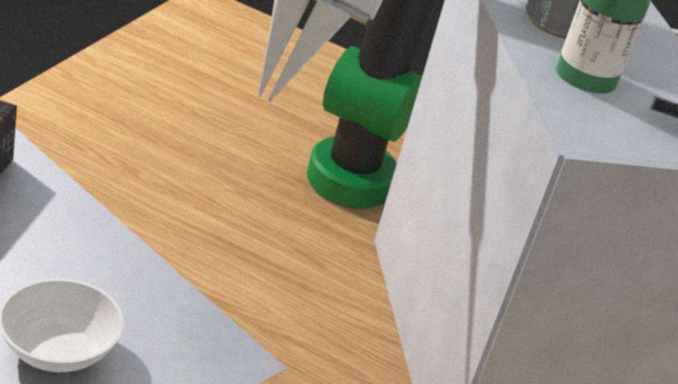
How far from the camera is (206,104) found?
1.458 metres

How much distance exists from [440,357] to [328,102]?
357 millimetres

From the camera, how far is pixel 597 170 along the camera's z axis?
86.1 centimetres

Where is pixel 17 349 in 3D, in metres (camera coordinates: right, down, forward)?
(-0.273, 0.133, 1.012)

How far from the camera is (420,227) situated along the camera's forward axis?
115.1 centimetres

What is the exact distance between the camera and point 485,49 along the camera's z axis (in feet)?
3.344

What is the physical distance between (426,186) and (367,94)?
0.574 feet

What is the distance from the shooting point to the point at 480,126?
1014 mm

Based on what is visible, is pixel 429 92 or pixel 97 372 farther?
pixel 429 92

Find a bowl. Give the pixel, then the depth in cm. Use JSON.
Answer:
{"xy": [60, 324], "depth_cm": 109.3}

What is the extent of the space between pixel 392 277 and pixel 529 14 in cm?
33.4

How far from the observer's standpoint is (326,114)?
1.499 m

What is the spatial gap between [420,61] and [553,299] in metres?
2.220

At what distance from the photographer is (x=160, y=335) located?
1.115 metres

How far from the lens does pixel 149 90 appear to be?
1.457m

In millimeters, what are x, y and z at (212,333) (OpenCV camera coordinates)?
(-120, 134, 1133)

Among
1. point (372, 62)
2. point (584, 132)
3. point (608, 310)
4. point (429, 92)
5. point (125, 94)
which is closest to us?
point (584, 132)

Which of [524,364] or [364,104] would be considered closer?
[524,364]
